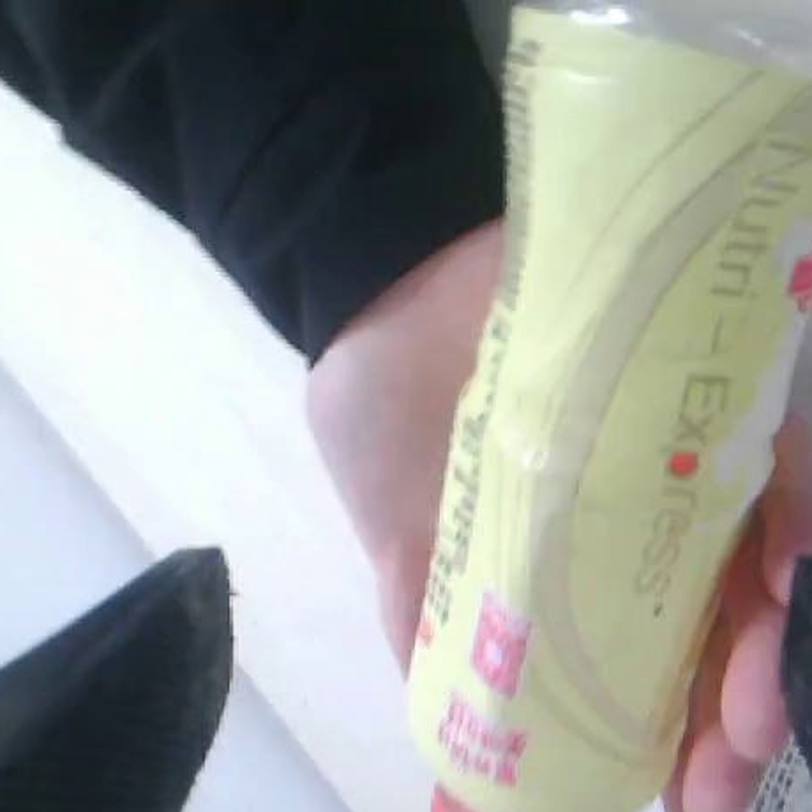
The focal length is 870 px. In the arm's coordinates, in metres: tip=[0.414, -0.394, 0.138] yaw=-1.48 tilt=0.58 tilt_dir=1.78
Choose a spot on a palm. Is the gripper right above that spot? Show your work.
Palm: pixel (389, 443)
Where the gripper would land: (617, 516)
Error right in the picture ≈ -0.071 m
Error up in the picture ≈ -0.020 m, after correcting for the viewing angle (in raw pixels, the point is above the landing spot)
Picture right, in the arm's axes = (cos(yaw), sin(yaw)) = (cos(-1.48), sin(-1.48)) = (0.091, -0.996)
Picture up, in the arm's axes = (-sin(yaw), cos(yaw)) = (0.996, 0.091)
Move = error right · picture right + error up · picture up = -0.071 · (0.091, -0.996) + (-0.020) · (0.996, 0.091) = (-0.026, 0.069) m
Target = tip + move = (0.414, -0.394) + (-0.026, 0.069) = (0.388, -0.325) m
Distance to move = √((-0.026)² + 0.069²) = 0.074 m
Lined up (within 0.02 m)? 0.074 ≥ 0.02, so no
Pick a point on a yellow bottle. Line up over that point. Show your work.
Yellow bottle: pixel (634, 459)
Where the gripper would land: (617, 516)
Error right in the picture ≈ 0.002 m
Error up in the picture ≈ 0.011 m
Picture right, in the arm's axes = (cos(yaw), sin(yaw)) = (cos(-1.48), sin(-1.48)) = (0.091, -0.996)
Picture up, in the arm's axes = (-sin(yaw), cos(yaw)) = (0.996, 0.091)
Move = error right · picture right + error up · picture up = 0.002 · (0.091, -0.996) + 0.011 · (0.996, 0.091) = (0.011, -0.001) m
Target = tip + move = (0.414, -0.394) + (0.011, -0.001) = (0.425, -0.395) m
Distance to move = √(0.011² + (-0.001)²) = 0.011 m
Lined up already (within 0.02 m)? 0.011 < 0.02, so yes
